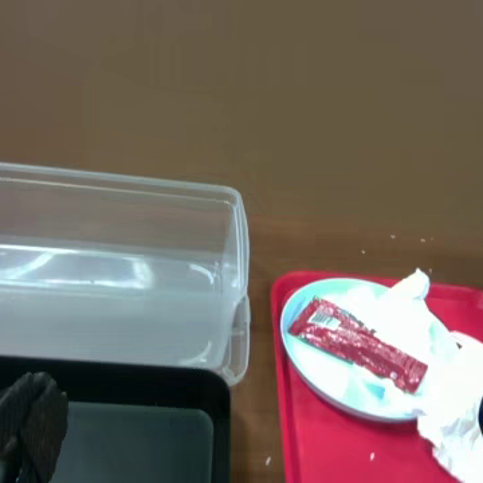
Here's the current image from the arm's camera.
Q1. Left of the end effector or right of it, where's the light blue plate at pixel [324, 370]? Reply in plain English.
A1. To grasp the light blue plate at pixel [324, 370], the jaws have to slide right.

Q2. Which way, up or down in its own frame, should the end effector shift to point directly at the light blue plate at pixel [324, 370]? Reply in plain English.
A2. In the gripper's own frame, the vertical direction toward the light blue plate at pixel [324, 370] is down.

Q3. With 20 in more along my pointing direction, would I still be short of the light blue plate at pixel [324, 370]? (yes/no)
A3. No.

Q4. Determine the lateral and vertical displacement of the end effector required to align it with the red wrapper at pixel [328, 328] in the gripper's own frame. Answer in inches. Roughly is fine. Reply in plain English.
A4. The alignment correction needed for the red wrapper at pixel [328, 328] in the end effector's frame is 2 in to the right and 8 in down.

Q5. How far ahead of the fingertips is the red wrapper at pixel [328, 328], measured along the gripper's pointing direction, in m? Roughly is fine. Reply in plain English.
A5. Projected onto the approach axis, the distance from the fingertips to the red wrapper at pixel [328, 328] comes to 0.28 m.

